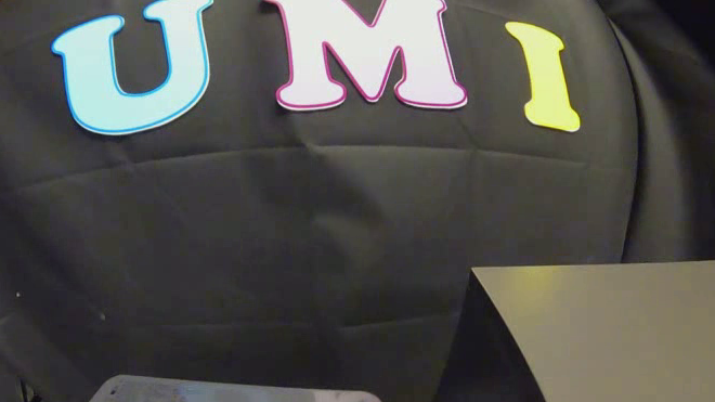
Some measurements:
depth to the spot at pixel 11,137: 45.9 centimetres.
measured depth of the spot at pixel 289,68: 56.8 centimetres.
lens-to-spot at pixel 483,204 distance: 67.3 centimetres.
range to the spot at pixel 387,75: 59.9 centimetres.
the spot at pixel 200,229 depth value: 58.9 centimetres.
